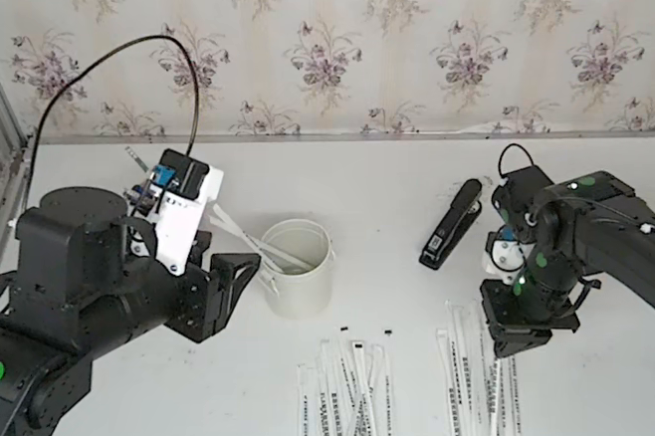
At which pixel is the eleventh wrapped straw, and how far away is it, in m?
(388, 366), 0.957 m
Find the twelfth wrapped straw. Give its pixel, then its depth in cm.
(323, 343), 98.6 cm
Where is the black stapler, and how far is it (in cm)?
(459, 218), 108.5 cm
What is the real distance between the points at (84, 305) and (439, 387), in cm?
57.7
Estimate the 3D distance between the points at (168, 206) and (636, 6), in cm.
85.2
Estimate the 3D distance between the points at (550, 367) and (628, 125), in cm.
53.0
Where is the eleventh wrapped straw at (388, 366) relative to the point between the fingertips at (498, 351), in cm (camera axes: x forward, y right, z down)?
7.4, -12.8, 3.5
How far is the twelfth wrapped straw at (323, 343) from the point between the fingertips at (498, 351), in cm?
23.9
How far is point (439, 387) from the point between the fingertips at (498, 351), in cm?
10.5
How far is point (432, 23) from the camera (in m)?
1.119
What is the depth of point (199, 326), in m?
0.579
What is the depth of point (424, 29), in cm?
112.3
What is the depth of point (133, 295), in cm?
54.0
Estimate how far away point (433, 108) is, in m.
1.240
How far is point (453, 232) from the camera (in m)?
1.077
